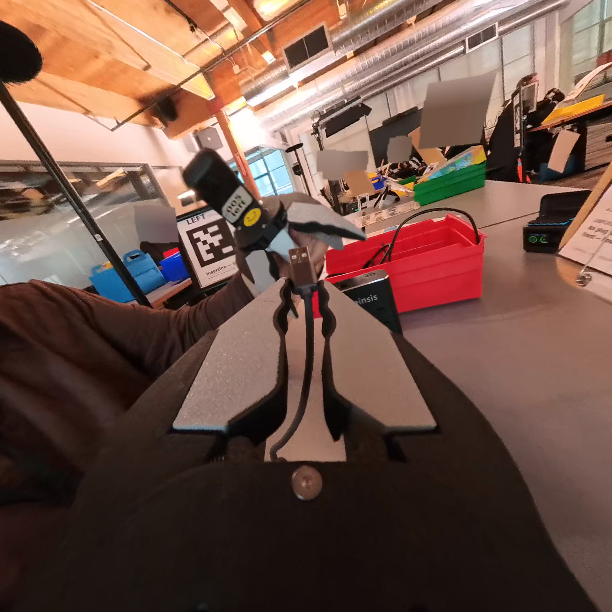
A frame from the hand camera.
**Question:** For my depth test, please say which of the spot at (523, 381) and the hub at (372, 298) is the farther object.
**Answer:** the spot at (523, 381)

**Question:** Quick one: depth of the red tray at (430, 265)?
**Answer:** 39.8 centimetres

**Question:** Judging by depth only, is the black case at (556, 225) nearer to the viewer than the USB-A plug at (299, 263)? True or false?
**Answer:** false

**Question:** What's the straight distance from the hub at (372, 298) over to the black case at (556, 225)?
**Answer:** 45.3 centimetres

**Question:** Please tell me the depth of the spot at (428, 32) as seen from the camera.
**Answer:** 491.1 centimetres

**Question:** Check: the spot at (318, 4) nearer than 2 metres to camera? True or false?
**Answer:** false

